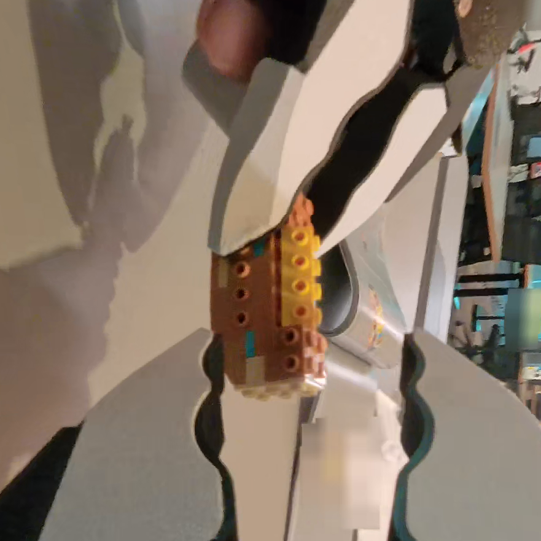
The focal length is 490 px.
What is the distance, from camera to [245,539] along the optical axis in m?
0.27

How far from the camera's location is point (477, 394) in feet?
0.31

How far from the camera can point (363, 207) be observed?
7.31 inches

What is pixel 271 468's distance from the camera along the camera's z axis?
0.30 m

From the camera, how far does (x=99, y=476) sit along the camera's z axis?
7.8 centimetres
